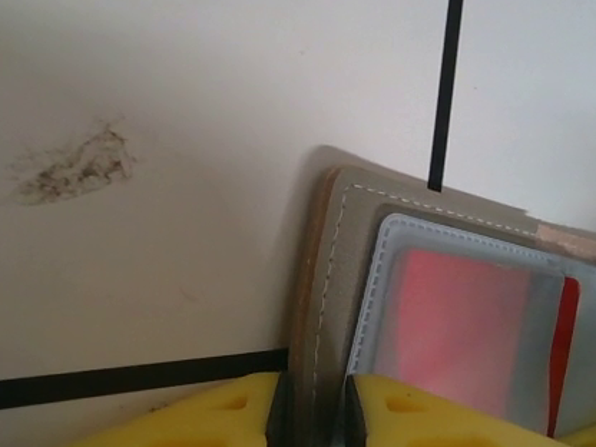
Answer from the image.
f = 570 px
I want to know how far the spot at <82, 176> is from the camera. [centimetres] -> 7.5 centimetres
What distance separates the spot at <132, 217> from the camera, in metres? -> 0.080 metres
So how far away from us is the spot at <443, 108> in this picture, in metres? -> 0.107 metres
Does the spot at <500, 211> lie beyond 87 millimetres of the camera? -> yes
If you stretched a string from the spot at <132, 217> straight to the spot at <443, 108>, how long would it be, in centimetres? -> 6.2 centimetres
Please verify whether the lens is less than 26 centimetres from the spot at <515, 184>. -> yes
